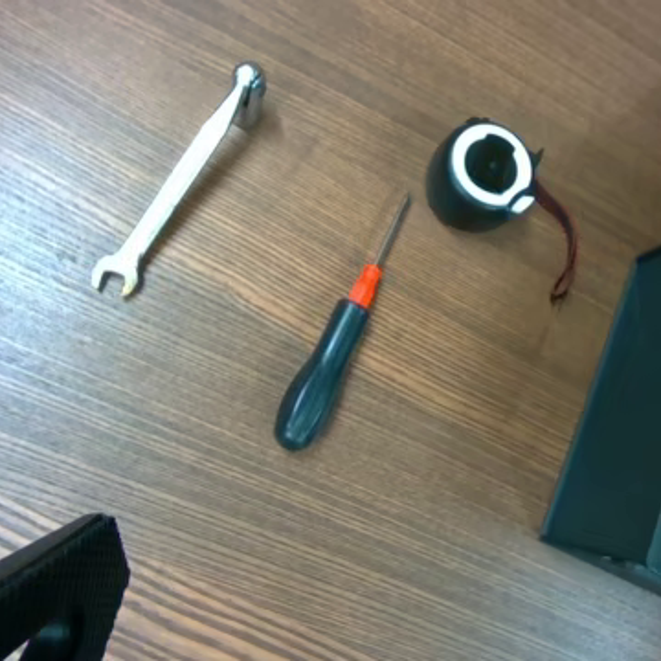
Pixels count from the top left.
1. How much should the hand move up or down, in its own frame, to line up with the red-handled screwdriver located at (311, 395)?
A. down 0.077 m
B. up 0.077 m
A.
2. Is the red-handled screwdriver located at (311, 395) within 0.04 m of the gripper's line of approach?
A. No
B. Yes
A.
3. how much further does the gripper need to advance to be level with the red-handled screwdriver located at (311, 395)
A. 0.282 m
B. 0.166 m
B.
